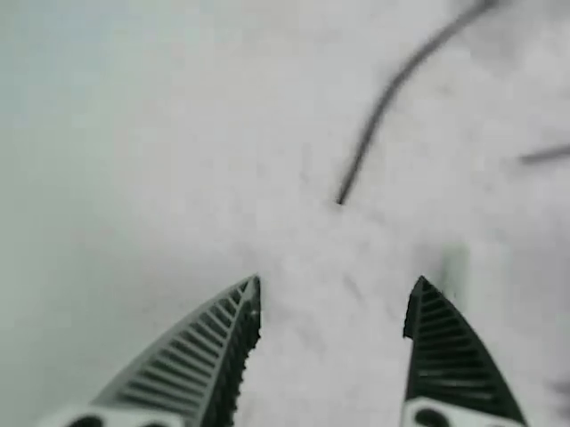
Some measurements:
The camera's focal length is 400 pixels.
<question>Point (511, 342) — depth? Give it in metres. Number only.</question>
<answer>0.196</answer>
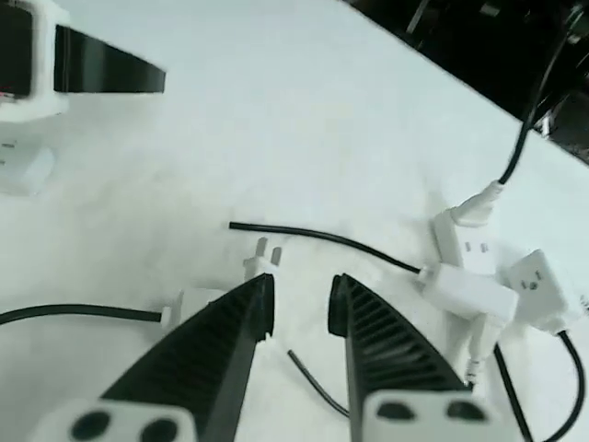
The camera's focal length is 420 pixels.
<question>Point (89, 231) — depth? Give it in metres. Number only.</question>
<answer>0.257</answer>
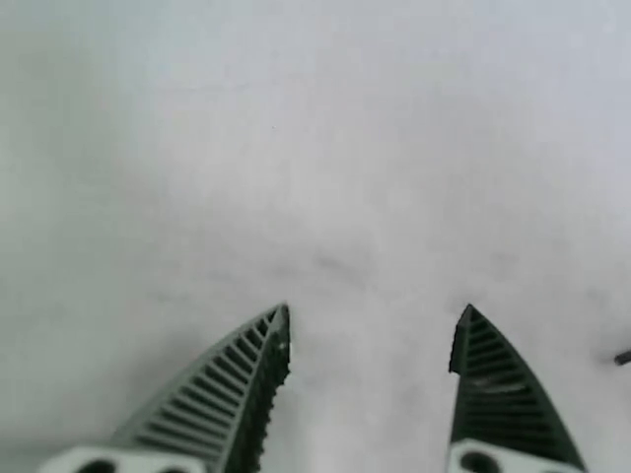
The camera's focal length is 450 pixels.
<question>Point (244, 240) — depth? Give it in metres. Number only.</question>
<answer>0.149</answer>
